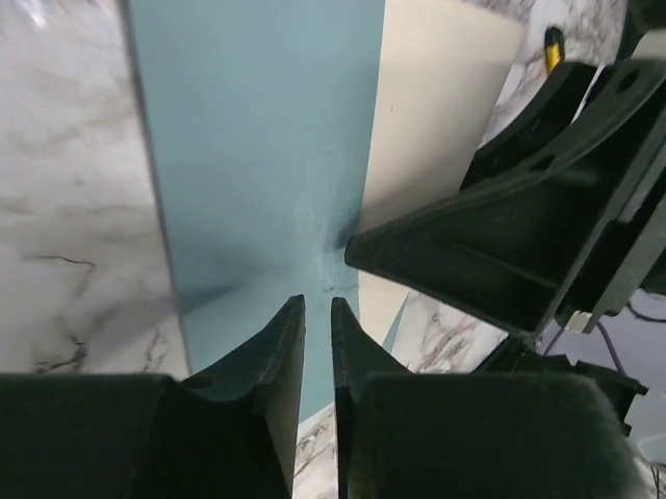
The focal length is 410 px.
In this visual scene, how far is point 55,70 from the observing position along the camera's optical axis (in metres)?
0.099

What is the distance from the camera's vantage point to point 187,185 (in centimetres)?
13.4

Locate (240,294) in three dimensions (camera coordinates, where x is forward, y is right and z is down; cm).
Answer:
(16.5, -3.9, 1.6)

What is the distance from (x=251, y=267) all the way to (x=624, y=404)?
1.529ft

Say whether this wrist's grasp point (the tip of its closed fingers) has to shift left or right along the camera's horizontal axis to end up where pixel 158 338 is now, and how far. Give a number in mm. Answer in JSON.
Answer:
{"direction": "left", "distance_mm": 57}

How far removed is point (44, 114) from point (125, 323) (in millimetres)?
67

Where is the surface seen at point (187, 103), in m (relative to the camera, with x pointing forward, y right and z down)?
(0.124, -0.046, -0.046)

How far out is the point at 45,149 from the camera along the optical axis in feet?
0.336

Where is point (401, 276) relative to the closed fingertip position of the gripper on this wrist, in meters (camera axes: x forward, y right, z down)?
(0.022, 0.034, -0.010)

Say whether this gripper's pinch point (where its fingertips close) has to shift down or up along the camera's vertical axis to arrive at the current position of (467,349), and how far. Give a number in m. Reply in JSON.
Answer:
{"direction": "down", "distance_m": 0.076}

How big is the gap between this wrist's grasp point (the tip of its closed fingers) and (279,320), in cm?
3.3

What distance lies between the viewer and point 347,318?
119mm

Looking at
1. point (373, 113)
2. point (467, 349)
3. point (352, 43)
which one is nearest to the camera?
point (352, 43)

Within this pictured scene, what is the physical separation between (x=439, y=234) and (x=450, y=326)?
20.8cm

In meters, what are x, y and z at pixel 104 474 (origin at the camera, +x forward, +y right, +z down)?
(0.031, -0.018, 0.017)

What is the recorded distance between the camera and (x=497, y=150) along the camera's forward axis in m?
0.184

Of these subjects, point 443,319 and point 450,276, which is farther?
point 443,319

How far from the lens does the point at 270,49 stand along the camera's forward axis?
137mm

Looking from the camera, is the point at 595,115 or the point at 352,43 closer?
the point at 595,115

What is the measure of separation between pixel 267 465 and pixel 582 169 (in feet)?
0.432

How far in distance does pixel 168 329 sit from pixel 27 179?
2.61 inches

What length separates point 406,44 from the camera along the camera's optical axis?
0.595 feet

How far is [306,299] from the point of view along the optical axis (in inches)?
7.61

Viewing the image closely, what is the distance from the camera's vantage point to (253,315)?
0.571 ft

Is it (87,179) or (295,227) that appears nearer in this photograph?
(87,179)

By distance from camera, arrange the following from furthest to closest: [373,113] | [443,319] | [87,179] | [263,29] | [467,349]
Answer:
1. [467,349]
2. [443,319]
3. [373,113]
4. [263,29]
5. [87,179]

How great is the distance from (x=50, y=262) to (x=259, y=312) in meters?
0.082
